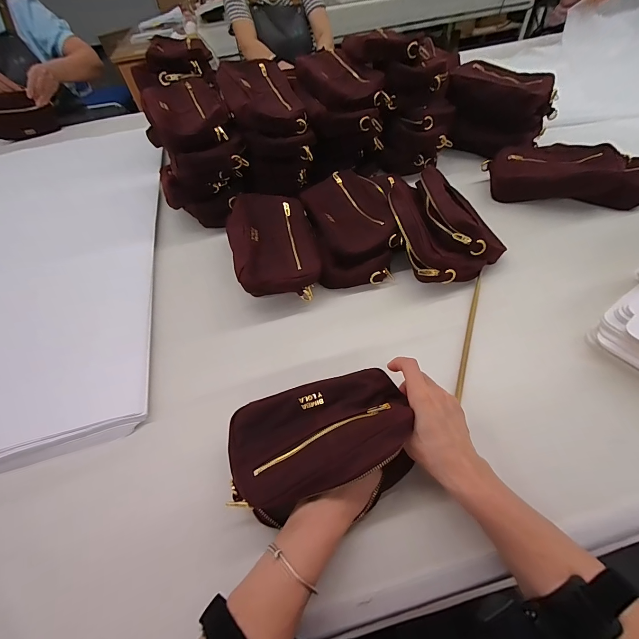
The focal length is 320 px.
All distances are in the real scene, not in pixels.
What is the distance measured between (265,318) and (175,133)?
1.117ft

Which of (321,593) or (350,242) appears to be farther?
(350,242)

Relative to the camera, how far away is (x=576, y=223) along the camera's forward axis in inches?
23.37

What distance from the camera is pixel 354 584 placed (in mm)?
298

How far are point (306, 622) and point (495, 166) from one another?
769mm

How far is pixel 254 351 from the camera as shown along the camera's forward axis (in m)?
0.508

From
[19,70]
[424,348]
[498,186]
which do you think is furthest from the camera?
[19,70]

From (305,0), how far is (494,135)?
908 mm

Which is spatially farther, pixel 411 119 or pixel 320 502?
pixel 411 119

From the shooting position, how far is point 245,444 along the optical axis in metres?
0.345

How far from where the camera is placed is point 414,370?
13.80 inches

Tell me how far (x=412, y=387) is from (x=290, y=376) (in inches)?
8.86

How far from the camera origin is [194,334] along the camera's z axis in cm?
50.1

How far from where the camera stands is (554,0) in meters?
1.100

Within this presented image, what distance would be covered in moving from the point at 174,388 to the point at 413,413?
32.2 cm

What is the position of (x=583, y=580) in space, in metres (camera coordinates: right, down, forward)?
(0.201, 0.200, 0.244)

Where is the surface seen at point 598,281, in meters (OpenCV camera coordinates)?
(0.449, -0.061, 0.514)

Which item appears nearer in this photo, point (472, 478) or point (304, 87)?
point (472, 478)

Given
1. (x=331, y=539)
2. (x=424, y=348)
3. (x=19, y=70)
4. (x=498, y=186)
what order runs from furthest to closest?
(x=19, y=70)
(x=498, y=186)
(x=424, y=348)
(x=331, y=539)

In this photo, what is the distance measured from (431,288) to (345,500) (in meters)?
0.336

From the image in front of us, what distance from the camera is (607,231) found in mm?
572

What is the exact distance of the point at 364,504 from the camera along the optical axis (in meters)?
0.321

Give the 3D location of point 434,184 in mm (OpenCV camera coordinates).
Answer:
(194, -228, 540)
